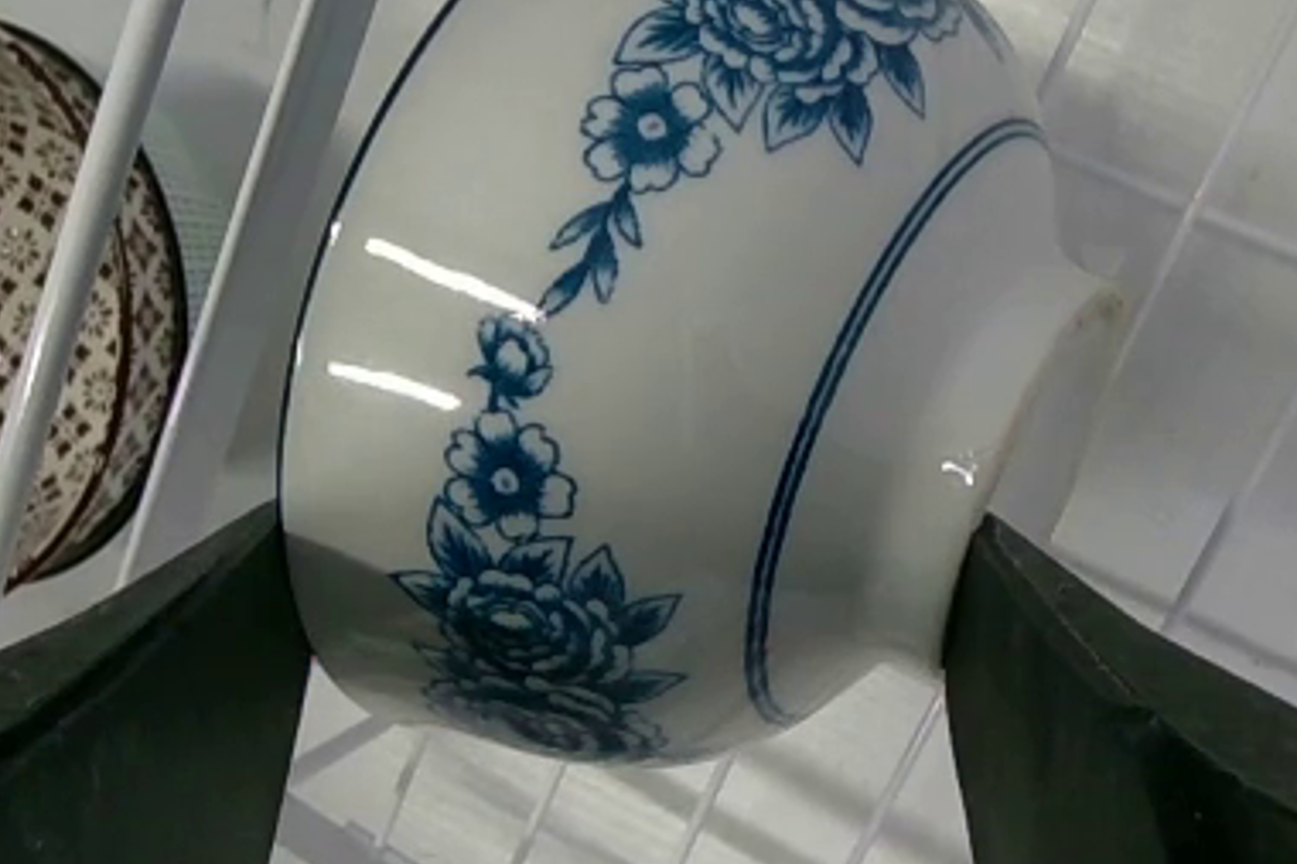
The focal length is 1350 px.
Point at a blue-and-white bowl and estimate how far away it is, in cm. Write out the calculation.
Location: (646, 315)
Opposite edges: (357, 159), (981, 511)
Span in pixels = sqrt((981 - 357)^2 + (511 - 159)^2) = 716 px
Physical span: about 6.7 cm
Depth = focal length * physical span / span in pixels = 1350 * 6.7 / 716 = 12.6 cm
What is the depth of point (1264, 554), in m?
0.24
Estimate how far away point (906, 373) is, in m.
0.12
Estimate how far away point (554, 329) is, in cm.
11.6
